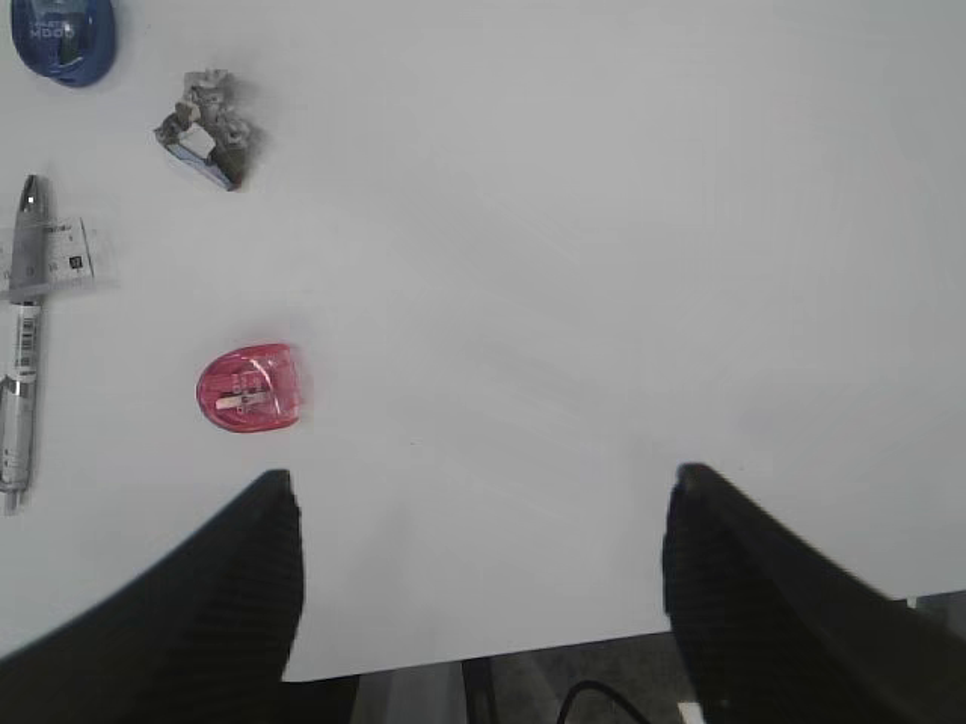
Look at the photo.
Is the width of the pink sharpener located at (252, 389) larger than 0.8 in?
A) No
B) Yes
B)

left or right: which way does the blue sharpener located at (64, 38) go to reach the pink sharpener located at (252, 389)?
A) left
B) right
B)

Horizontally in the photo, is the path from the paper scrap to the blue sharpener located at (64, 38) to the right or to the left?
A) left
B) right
A)

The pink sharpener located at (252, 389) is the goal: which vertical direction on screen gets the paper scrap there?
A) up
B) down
B)

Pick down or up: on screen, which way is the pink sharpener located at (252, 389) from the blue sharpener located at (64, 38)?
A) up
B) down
B)

